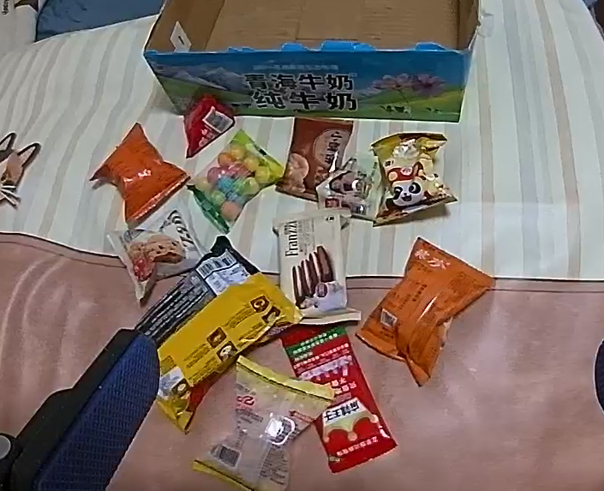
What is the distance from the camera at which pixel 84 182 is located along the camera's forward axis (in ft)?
1.872

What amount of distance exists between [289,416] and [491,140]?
0.330m

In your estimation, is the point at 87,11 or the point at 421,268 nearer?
the point at 421,268

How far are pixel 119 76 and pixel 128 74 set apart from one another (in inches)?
0.52

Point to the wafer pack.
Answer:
[313, 274]

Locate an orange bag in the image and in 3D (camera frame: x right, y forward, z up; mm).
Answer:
(423, 308), at (104, 449, -56)

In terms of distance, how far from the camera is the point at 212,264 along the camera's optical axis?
0.514 meters

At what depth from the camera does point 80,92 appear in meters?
0.637

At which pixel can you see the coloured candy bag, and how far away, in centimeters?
[236,177], 54.3 centimeters

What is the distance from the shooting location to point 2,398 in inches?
20.13

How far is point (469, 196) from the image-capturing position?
19.02 inches

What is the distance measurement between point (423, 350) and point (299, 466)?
0.489 ft

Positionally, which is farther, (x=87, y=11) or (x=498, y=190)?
(x=87, y=11)

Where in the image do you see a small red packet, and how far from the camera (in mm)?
(206,124), 573 mm

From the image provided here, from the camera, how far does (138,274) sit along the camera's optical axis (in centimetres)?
52.2

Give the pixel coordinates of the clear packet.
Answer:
(260, 437)

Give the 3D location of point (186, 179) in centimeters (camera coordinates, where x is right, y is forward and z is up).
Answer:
(-12.4, 55.3, 6.8)

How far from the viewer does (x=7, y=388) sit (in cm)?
51.3

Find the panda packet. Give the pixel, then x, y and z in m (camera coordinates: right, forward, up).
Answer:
(410,177), at (0.103, 0.493, 0.064)

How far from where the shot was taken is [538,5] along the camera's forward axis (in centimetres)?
56.8

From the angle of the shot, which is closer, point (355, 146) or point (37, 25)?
point (355, 146)

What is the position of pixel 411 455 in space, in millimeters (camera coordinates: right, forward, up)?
(88, 422, -182)

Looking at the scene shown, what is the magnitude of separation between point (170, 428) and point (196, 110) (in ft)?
1.113
